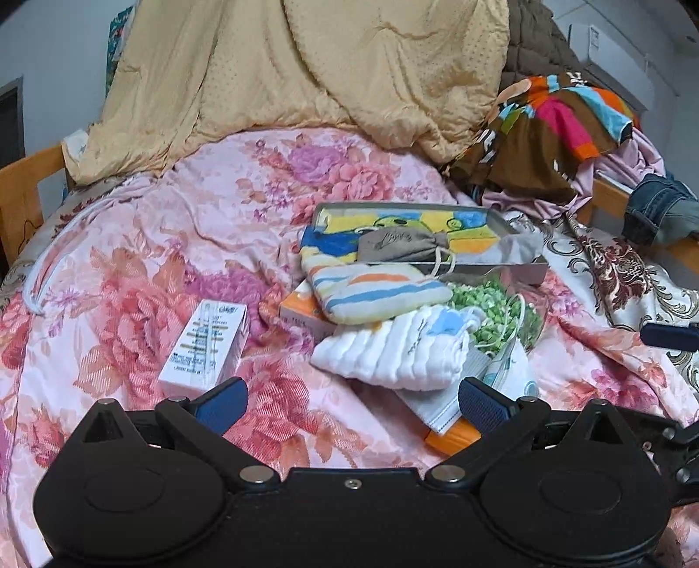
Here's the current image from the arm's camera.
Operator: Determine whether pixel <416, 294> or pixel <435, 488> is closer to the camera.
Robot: Pixel <435, 488> is closer to the camera.
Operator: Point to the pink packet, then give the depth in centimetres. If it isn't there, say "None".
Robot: None
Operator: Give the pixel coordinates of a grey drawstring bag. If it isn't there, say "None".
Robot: <406, 245>
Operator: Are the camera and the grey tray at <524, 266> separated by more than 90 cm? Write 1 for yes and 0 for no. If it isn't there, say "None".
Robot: 0
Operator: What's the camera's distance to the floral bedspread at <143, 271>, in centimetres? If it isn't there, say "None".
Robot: About 30.9 cm from the camera.
